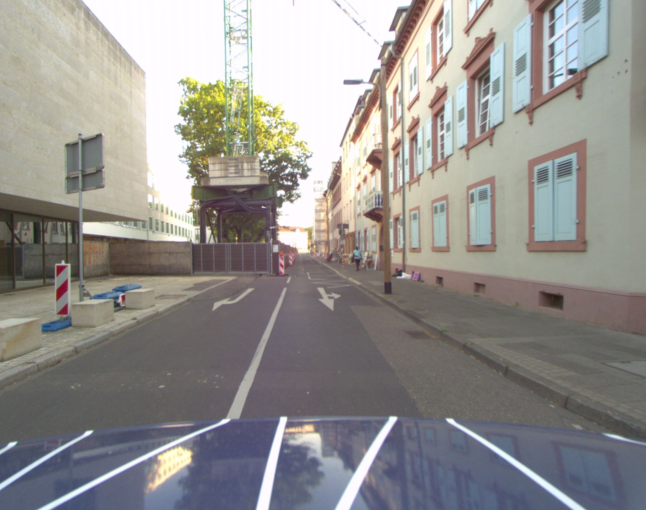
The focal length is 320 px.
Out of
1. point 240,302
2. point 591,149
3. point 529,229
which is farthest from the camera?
point 240,302

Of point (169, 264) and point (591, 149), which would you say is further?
point (169, 264)

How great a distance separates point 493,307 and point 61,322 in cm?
999

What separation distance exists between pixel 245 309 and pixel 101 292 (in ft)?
23.1

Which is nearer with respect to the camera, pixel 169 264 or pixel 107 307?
pixel 107 307

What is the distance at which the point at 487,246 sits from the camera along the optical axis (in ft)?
30.5

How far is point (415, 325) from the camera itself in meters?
7.21

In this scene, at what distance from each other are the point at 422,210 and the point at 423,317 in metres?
7.27

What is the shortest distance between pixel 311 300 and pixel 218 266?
1020cm

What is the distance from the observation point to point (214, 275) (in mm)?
19252

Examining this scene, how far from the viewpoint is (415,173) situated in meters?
15.4

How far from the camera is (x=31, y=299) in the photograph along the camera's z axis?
9626 mm

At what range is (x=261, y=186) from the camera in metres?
24.5

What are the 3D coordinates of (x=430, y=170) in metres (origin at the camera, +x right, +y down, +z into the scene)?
(3.98, -3.23, 13.03)

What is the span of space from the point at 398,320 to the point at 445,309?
1.47 meters

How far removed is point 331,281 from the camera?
54.3 feet

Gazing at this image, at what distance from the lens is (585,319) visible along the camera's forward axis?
631 centimetres

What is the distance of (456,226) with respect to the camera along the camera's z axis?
36.6 feet

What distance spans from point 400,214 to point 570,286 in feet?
35.2

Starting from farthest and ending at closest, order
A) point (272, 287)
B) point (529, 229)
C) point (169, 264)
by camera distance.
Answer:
point (169, 264), point (272, 287), point (529, 229)

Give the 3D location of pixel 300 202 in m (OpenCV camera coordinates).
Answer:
(-3.83, -8.33, 51.15)

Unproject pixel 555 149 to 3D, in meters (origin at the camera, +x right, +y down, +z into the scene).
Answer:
(4.50, -2.08, 7.02)
